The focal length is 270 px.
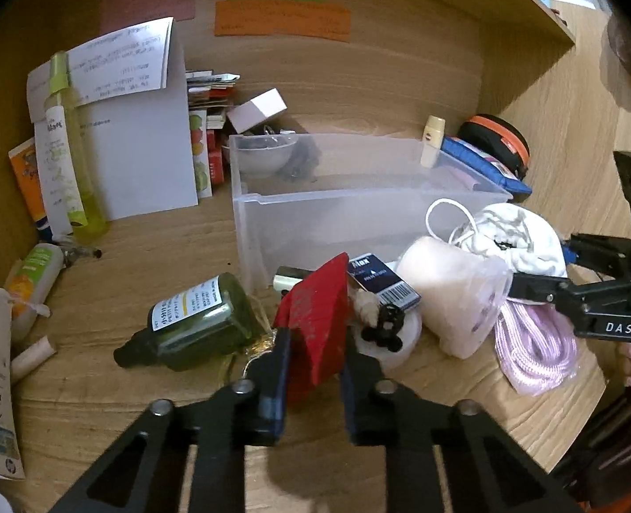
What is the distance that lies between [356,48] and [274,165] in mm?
261

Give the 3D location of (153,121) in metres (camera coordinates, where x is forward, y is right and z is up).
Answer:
(0.221, -0.168, 0.142)

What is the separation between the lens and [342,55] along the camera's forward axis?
344mm

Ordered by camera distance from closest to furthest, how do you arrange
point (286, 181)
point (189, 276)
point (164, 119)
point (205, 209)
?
1. point (189, 276)
2. point (164, 119)
3. point (205, 209)
4. point (286, 181)

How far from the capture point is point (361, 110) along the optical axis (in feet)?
1.354

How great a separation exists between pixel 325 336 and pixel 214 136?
0.914 ft

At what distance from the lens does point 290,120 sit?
39.1cm

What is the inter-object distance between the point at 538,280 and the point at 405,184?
0.258 meters

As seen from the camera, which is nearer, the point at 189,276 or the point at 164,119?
the point at 189,276

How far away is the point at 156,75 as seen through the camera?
161 millimetres

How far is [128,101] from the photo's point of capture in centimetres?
19.8

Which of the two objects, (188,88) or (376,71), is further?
(376,71)

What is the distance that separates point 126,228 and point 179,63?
0.186 meters

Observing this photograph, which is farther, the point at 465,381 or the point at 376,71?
the point at 376,71

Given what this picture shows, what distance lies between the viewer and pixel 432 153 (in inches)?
12.48

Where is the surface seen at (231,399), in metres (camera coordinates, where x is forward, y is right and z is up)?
(0.069, -0.025, -0.041)

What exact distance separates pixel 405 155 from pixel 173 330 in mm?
335

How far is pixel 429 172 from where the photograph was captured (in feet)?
1.090

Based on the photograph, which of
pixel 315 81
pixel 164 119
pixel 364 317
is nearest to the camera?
pixel 364 317

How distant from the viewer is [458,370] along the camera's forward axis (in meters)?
0.149

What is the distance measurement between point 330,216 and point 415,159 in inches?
9.45

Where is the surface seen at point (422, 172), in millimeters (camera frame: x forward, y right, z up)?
(345, 149, 117)

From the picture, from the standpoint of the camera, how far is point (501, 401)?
0.127 metres
